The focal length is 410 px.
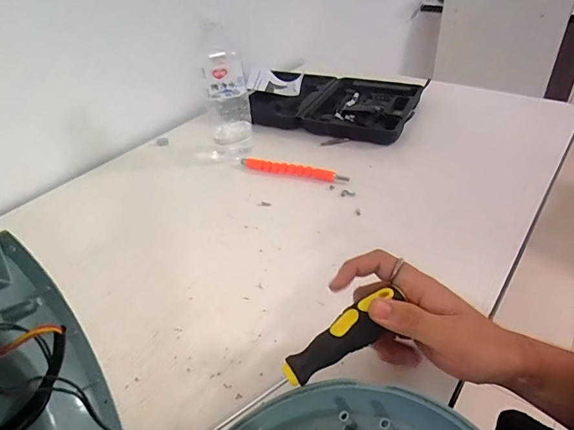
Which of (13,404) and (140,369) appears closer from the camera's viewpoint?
(13,404)

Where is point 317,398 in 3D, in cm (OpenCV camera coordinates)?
(2.1, 13.0, 29.0)

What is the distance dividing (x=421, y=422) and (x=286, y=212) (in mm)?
321

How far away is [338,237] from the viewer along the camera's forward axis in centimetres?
48.9

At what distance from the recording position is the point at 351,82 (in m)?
0.77

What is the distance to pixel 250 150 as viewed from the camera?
0.64 m

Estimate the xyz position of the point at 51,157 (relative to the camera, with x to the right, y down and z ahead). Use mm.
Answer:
(-361, -89, 630)

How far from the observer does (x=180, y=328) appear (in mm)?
400

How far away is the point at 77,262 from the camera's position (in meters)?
0.48

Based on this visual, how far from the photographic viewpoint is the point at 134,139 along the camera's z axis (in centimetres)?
66.2

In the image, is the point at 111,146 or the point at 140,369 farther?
the point at 111,146

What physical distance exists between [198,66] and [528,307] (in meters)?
1.46

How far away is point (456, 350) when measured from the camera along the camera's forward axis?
0.937ft

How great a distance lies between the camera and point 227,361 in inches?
14.58

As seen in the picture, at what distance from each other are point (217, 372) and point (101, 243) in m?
0.24

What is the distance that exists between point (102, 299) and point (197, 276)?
10.0 centimetres

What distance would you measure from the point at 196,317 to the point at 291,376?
15.1 centimetres

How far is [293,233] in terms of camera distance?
0.50 m

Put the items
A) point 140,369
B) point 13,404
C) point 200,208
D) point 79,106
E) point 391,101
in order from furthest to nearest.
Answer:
point 391,101
point 79,106
point 200,208
point 140,369
point 13,404

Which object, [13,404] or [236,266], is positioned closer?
[13,404]

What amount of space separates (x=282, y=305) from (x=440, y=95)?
650 millimetres

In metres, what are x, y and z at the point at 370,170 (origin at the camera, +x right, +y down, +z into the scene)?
(0.121, -0.065, 0.598)

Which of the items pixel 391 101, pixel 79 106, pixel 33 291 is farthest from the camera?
pixel 391 101
